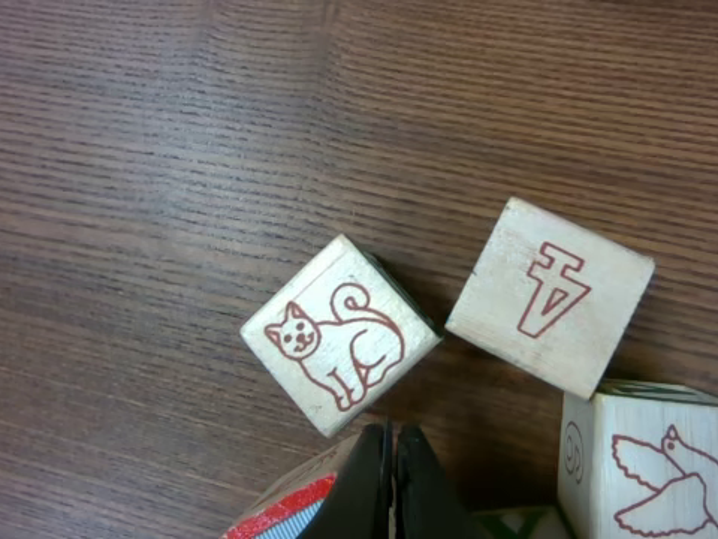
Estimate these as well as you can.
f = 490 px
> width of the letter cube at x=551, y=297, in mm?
That'd be about 30 mm.
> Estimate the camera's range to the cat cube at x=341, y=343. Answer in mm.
About 97 mm.
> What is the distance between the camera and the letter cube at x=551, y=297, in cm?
Around 9.2 cm.
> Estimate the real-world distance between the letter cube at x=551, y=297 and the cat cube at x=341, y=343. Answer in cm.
Estimated: 4.2 cm.
